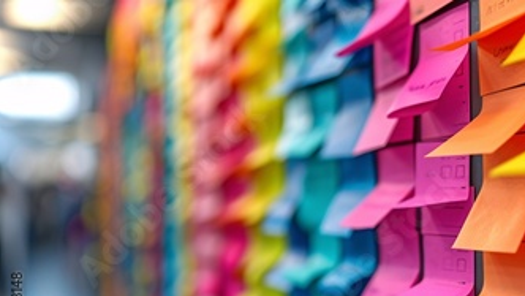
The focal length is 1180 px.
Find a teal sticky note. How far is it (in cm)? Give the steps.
Location: (307, 121)
Edges: (287, 159), (329, 83)
Apparent size = √((329 - 287)² + (159 - 83)²) = 87 px
Physical size ≈ 6.2 cm
Distance from the camera = focal length · physical size / apparent size = 1180 · 6.2 / 87 = 84.1 cm
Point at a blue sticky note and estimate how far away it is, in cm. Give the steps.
Location: (350, 114)
Edges: (336, 157), (364, 70)
Apparent size = √((364 - 336)² + (157 - 70)²) = 91 px
Physical size ≈ 5.9 cm
Distance from the camera = focal length · physical size / apparent size = 1180 · 5.9 / 91 = 76.5 cm
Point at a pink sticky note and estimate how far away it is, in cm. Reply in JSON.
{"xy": [391, 266], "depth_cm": 70.9}
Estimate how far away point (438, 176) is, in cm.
65.3
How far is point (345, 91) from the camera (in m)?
0.779
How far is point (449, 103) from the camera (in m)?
0.643
